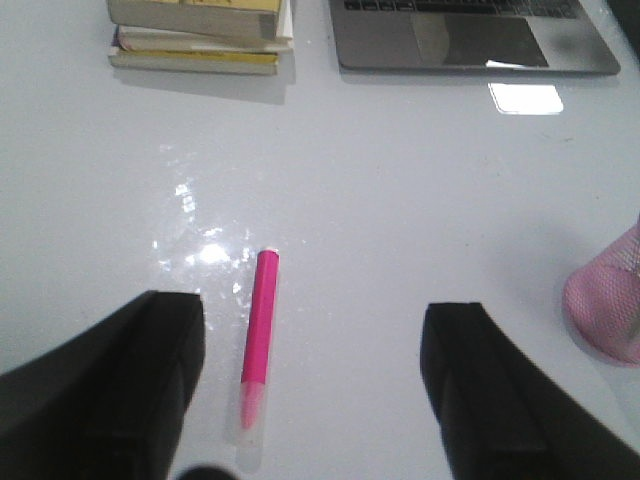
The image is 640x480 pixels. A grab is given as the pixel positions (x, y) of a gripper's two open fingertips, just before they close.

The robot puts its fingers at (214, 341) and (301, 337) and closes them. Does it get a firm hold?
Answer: Yes

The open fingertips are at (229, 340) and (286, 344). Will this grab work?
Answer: Yes

